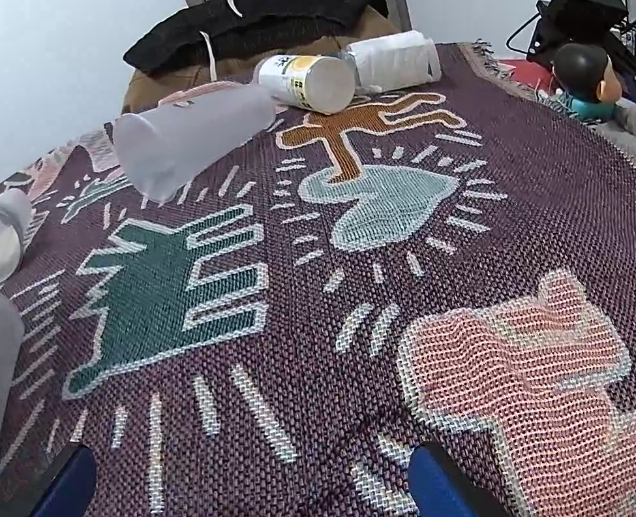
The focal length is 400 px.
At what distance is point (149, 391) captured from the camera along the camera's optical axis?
0.175 meters

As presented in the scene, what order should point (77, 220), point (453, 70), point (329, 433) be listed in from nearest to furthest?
point (329, 433)
point (77, 220)
point (453, 70)

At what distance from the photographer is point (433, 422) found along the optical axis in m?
0.139

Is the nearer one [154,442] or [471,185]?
[154,442]

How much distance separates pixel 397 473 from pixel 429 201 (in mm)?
171

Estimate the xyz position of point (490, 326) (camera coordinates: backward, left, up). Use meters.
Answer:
(-0.163, -0.076, -0.026)

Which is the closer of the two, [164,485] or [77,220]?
[164,485]

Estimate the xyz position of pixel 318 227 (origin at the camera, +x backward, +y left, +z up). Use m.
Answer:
(-0.251, -0.001, 0.019)

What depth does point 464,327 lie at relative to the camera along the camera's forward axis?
0.547ft

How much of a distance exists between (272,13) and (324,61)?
14.49 inches

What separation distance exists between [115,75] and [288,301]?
5.725 feet

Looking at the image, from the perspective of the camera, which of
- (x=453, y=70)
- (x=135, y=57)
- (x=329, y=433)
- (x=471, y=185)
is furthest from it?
(x=135, y=57)

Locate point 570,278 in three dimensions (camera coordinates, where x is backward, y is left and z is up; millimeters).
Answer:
(-176, -129, -3)

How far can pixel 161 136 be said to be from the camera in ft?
0.933

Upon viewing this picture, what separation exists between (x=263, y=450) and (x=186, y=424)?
0.131 feet

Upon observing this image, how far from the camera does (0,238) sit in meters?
0.302

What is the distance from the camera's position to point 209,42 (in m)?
0.647

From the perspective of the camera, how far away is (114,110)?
1573 mm

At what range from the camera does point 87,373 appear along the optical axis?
19.1cm

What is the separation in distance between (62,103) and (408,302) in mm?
1896

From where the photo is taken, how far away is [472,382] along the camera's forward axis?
14.7cm

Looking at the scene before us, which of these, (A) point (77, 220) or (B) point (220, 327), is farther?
(A) point (77, 220)

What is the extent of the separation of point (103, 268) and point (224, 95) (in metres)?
0.195
